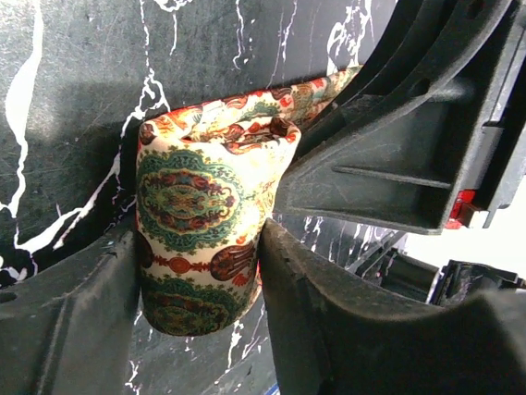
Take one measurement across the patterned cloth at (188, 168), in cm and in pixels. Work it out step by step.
True size ≈ 4.7 cm
Edge pixels: (139, 146), (272, 205)
Size in the image = √((272 − 139)² + (205 − 146)²) = 145 px
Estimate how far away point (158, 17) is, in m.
0.13
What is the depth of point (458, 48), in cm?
15.0
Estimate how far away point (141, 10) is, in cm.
12.6
